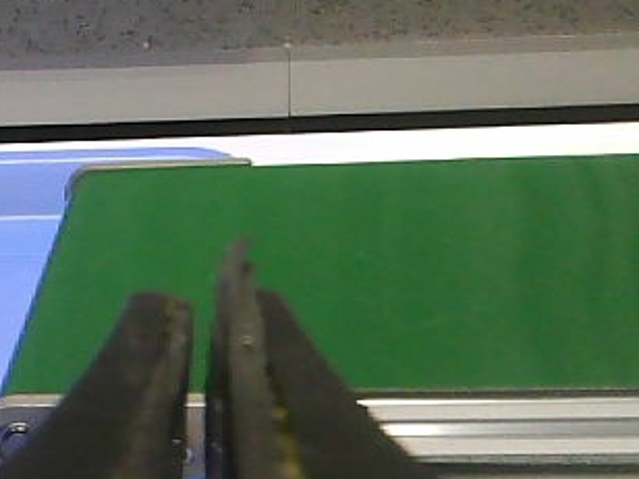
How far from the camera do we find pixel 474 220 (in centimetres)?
39.3

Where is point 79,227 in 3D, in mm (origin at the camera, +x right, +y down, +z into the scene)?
(-94, -4, 394)

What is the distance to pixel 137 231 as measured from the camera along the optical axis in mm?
392

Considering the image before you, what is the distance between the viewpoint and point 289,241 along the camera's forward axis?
384 millimetres

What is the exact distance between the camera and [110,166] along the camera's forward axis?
433 millimetres

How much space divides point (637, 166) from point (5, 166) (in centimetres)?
30.5

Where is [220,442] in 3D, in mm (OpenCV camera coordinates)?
(-10, 20, 101)

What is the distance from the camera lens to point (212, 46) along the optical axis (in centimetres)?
59.2

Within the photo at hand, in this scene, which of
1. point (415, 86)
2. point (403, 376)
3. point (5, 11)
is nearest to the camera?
point (403, 376)

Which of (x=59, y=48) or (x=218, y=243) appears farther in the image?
(x=59, y=48)

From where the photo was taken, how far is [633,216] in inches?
15.54

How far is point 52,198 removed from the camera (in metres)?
0.526

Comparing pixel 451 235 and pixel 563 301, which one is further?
pixel 451 235

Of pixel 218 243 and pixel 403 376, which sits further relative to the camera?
pixel 218 243

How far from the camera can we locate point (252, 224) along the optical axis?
39.5cm

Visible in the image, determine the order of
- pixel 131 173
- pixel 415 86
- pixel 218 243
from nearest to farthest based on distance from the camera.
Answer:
pixel 218 243 < pixel 131 173 < pixel 415 86

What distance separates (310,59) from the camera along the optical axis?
603 mm

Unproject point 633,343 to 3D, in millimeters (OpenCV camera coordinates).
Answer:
(94, 30, 328)

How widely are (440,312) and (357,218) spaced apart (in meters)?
0.066

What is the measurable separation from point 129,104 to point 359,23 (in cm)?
15.0

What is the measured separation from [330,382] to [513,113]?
553 millimetres

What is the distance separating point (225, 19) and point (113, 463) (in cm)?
52.5

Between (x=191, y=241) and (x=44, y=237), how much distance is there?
15.2cm
